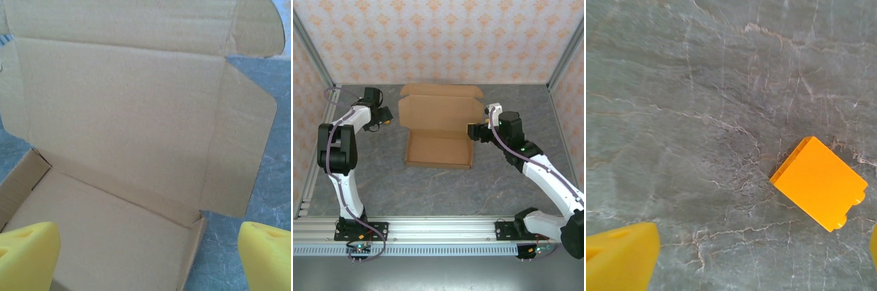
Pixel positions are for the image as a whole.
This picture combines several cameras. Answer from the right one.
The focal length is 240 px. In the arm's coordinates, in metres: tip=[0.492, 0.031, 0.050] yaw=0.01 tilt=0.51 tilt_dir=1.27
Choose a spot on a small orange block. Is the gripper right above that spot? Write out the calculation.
Small orange block: at (820, 182)
Going straight down, the gripper lands at: (754, 212)
Offset right in the picture: about 0.030 m
Offset up in the picture: about 0.018 m
Picture right, in the arm's axes = (cos(yaw), sin(yaw)) = (cos(0.01), sin(0.01)) = (1.000, 0.010)
Picture up, in the arm's axes = (-sin(yaw), cos(yaw)) = (-0.010, 1.000)
Move = offset right * picture right + offset up * picture up = 0.030 * (1.000, 0.010) + 0.018 * (-0.010, 1.000) = (0.030, 0.018) m
Goal = tip + move = (0.492, 0.031) + (0.030, 0.018) = (0.522, 0.049) m
Length of the move = sqrt(0.030^2 + 0.018^2) = 0.035 m
Lined up (within 0.02 m)? 0.035 >= 0.02, so no
